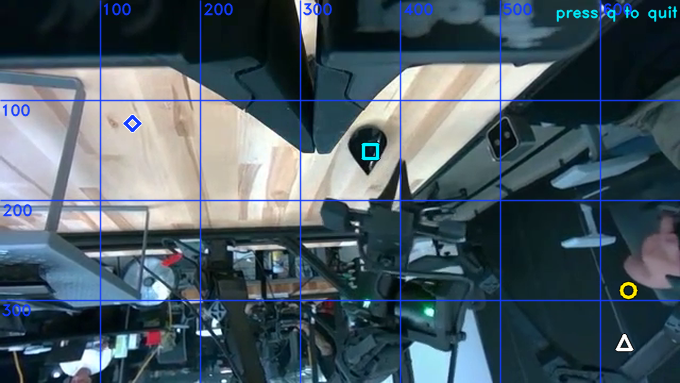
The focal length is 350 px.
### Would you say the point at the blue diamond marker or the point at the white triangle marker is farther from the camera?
the point at the white triangle marker

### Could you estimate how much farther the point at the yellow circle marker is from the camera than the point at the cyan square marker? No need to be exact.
about 69 inches

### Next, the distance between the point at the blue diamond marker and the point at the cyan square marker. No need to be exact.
about 11 inches

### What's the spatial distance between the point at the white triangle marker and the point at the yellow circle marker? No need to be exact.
about 13 inches

